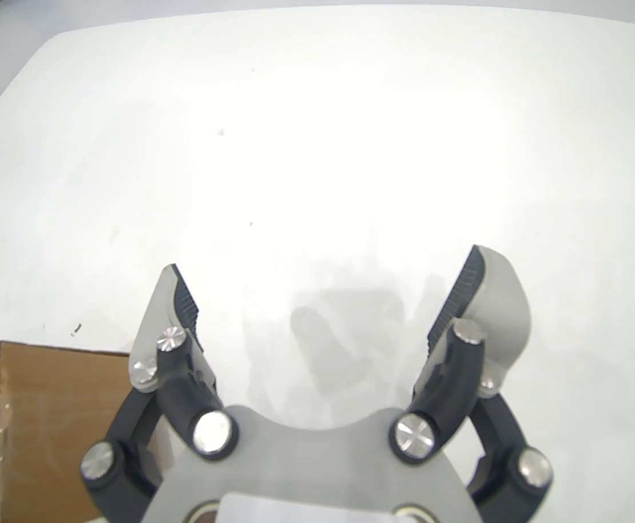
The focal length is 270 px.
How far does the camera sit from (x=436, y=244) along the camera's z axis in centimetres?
17.5

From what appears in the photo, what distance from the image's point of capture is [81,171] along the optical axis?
27.7 centimetres

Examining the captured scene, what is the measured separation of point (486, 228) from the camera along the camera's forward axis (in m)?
0.17

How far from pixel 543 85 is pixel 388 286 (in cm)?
18.9

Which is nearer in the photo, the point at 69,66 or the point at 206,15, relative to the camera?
the point at 206,15

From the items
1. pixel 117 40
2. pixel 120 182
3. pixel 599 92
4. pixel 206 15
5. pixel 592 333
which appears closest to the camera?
pixel 592 333

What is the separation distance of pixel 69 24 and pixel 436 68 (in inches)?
136.78

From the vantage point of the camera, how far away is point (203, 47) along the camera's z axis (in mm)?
299

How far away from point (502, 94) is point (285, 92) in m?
0.18

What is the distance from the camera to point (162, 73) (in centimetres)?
30.1

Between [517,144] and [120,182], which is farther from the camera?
[120,182]

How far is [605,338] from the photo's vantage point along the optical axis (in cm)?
14.1

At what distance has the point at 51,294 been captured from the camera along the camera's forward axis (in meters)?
0.23

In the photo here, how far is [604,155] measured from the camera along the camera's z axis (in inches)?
6.61

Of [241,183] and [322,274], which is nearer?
[322,274]

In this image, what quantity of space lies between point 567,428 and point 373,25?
13.21 inches

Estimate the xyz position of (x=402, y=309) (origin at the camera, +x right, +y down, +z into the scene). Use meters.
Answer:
(0.052, 0.028, 0.167)

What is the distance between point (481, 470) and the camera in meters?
0.07

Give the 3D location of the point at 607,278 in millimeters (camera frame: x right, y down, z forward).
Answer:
(161, 10, 149)

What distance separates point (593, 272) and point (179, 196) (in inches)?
11.49

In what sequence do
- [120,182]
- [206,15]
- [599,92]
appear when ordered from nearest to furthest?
1. [599,92]
2. [120,182]
3. [206,15]

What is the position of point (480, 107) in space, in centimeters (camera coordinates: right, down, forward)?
(12.2, -11.4, 19.8)
